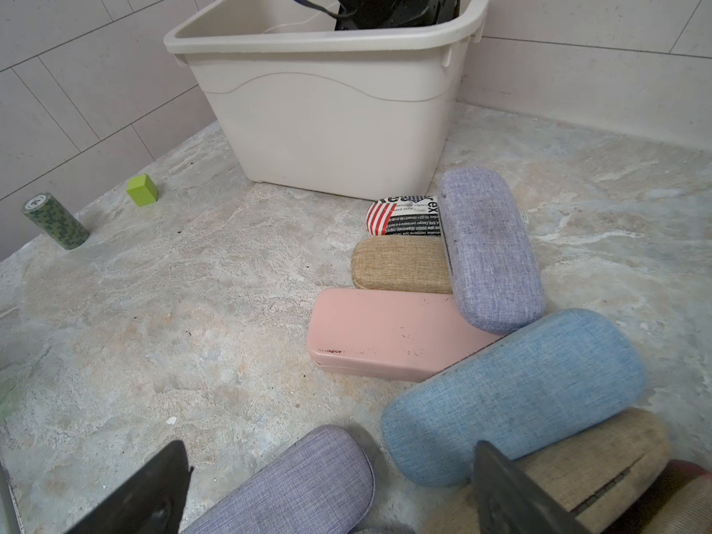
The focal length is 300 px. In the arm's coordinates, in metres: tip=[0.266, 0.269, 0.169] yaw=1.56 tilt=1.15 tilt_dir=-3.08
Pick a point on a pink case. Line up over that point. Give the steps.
Pink case: at (381, 334)
Where the gripper would land: (359, 502)
Error right in the image ≈ 0.026 m
Error up in the image ≈ 0.108 m
Image right, in the arm's axes = (cos(yaw), sin(yaw)) = (cos(1.56), sin(1.56)) = (0.011, 1.000)
Image up, in the arm's axes = (-sin(yaw), cos(yaw)) = (-1.000, 0.011)
Move = error right × image right + error up × image up = 0.026 × (0.011, 1.000) + 0.108 × (-1.000, 0.011) = (-0.108, 0.027) m
New position = tip + move = (0.266, 0.269) + (-0.108, 0.027) = (0.158, 0.296) m
Distance to move = √((-0.108)² + 0.027²) = 0.111 m
Lined up already (within 0.02 m)? 0.111 ≥ 0.02, so no
